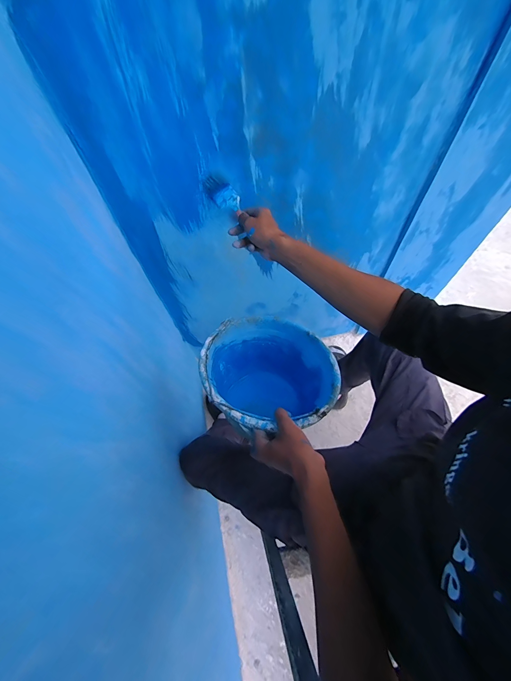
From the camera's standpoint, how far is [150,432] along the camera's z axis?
0.54m

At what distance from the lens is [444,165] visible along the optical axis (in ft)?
2.17

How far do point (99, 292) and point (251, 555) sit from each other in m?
1.01

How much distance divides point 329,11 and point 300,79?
8.0 centimetres

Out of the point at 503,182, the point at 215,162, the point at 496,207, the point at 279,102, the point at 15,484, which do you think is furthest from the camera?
the point at 496,207

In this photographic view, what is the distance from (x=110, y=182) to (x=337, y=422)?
1.07 m

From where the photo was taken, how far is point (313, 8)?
16.12 inches

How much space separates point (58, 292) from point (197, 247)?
43.1 cm

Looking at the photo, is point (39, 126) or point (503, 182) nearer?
point (39, 126)

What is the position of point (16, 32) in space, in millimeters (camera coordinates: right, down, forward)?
(-306, -395, 379)

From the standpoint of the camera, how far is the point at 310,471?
0.39m

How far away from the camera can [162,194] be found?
1.953ft

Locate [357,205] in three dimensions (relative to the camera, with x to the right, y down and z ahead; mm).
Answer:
(248, -327, 719)

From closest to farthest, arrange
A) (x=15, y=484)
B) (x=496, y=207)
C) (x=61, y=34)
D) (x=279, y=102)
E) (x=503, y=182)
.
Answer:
(x=15, y=484), (x=61, y=34), (x=279, y=102), (x=503, y=182), (x=496, y=207)

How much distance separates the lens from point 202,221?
665 mm

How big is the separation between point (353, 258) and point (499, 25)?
0.50 meters

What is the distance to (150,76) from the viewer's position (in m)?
0.44

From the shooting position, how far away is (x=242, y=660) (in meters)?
0.89

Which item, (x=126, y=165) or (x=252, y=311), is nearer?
(x=126, y=165)

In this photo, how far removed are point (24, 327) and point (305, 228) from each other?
64.1 centimetres

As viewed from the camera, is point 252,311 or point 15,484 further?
point 252,311

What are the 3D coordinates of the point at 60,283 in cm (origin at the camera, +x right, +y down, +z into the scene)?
(-23.6, -6.8, 35.8)

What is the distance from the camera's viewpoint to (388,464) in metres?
0.52
